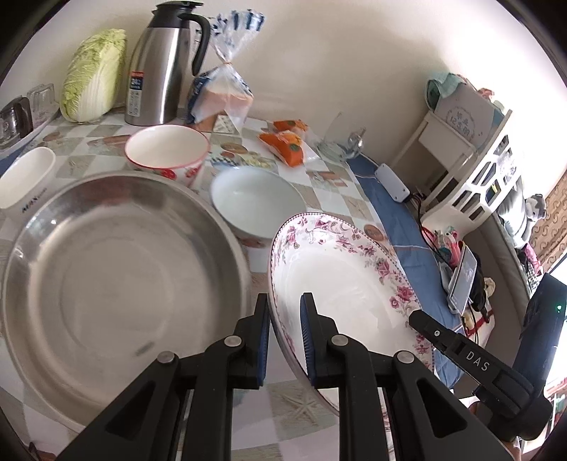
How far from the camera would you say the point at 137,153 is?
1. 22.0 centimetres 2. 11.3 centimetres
1.
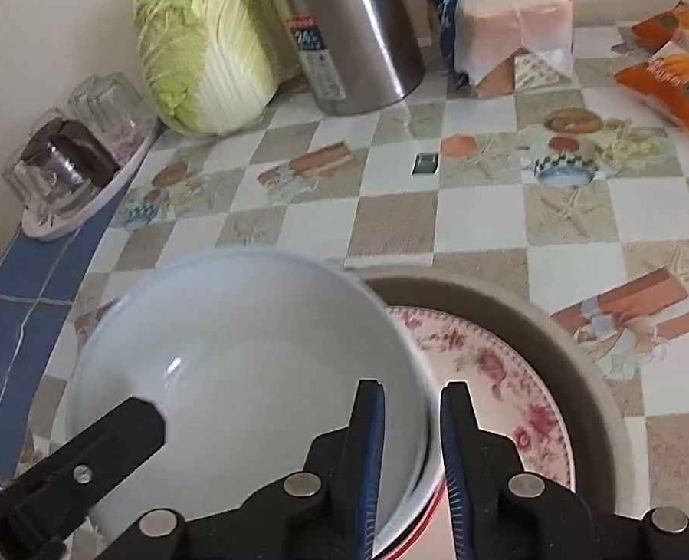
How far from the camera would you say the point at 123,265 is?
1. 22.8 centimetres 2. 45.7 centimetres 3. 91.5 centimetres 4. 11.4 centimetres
2.
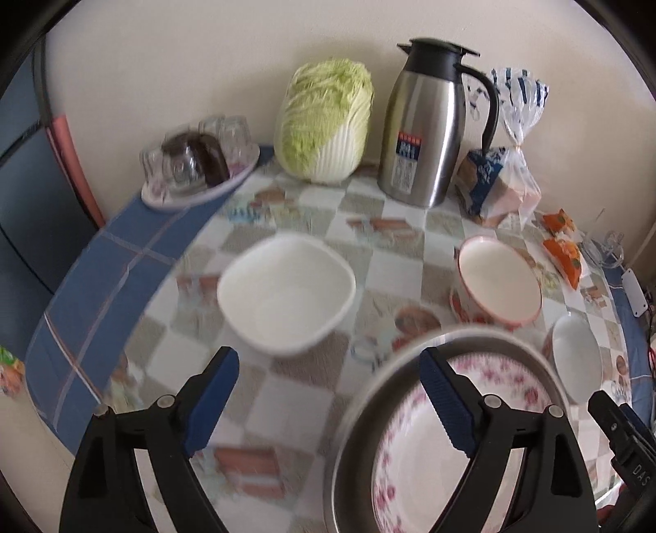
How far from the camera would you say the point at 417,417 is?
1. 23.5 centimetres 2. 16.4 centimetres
2.
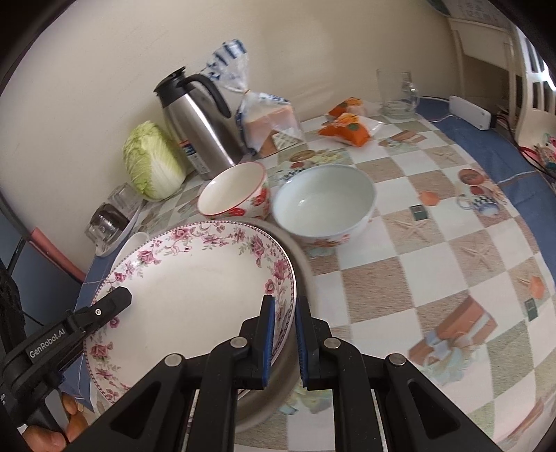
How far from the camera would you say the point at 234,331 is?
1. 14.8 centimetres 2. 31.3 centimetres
1.
